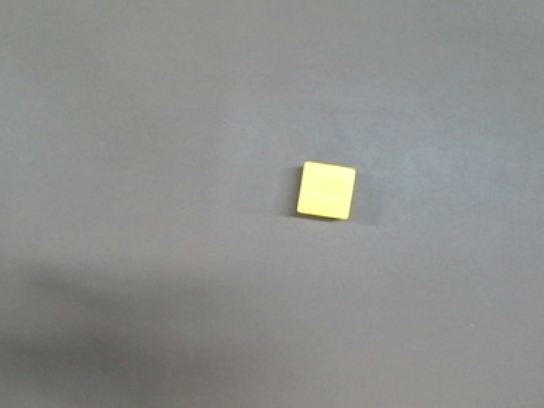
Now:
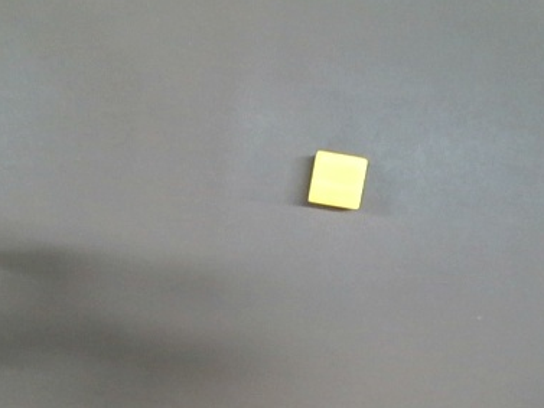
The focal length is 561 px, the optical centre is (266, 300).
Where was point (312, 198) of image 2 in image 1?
[301, 208]
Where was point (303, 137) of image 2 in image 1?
[292, 148]
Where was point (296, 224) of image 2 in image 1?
[286, 234]
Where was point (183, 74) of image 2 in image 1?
[172, 87]
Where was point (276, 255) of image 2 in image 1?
[267, 266]
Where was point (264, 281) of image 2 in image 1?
[256, 292]
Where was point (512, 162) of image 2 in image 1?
[502, 169]
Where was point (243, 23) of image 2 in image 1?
[229, 36]
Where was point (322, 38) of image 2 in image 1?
[309, 49]
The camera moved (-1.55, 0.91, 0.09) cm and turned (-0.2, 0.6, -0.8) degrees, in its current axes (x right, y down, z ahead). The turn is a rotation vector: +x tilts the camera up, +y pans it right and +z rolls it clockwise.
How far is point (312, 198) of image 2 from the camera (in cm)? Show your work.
In image 1: (301, 208)
Lens distortion: small
Without the rotation = (301, 208) rotated by (0.2, -0.6, 0.8) degrees = (296, 207)
Parallax in x = 296 - 312 = -16 px
Pixels from centre = 296 - 266 = 30 px
Depth = (focal length * move right - pixels from centre * move ahead) / parallax = (561 * (-1.55) - 30 * 0.09) / (-16) = (-869.55 - 2.7) / (-16) = -872.25 / (-16) = 54.5 cm
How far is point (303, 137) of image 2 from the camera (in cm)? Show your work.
In image 1: (292, 148)
Lens distortion: small
Without the rotation = (292, 148) rotated by (0.2, -0.6, 0.8) degrees = (288, 146)
Parallax in x = 288 - 303 = -15 px
Pixels from centre = 288 - 266 = 22 px
Depth = (focal length * move right - pixels from centre * move ahead) / parallax = (561 * (-1.55) - 22 * 0.09) / (-15) = (-869.55 - 1.98) / (-15) = -871.53 / (-15) = 58.1 cm
